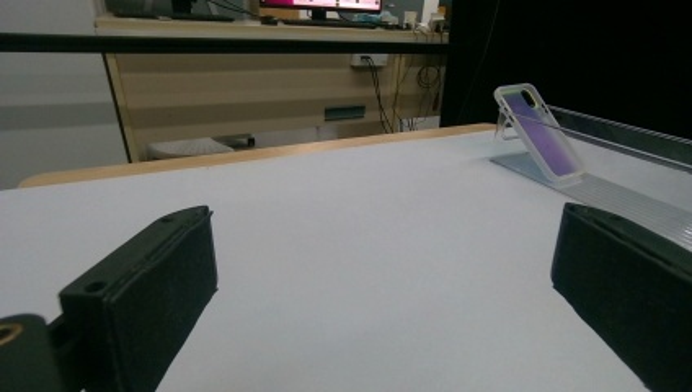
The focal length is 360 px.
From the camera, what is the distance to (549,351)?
0.210 meters

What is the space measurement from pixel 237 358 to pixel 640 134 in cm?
47.3

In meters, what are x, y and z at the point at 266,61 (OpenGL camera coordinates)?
(-0.313, 0.530, -1.388)

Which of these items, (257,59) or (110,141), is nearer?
(110,141)

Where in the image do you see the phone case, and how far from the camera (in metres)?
[539, 136], 0.453 metres

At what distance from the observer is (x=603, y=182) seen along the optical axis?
447 mm

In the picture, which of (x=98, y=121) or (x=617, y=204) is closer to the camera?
(x=617, y=204)

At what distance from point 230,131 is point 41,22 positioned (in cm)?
64.0

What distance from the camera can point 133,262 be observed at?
64 millimetres

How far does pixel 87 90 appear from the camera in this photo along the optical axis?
3.764 feet

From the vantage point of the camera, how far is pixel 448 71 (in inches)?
60.03

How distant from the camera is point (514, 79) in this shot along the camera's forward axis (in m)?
1.212

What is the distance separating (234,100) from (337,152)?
41.39 inches

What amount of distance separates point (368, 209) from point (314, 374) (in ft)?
0.623

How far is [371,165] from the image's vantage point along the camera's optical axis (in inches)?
18.22

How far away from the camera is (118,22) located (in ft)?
3.657

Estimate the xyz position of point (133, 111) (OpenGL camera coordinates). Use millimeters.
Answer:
(-762, 301, -1256)

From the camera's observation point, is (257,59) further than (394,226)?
Yes
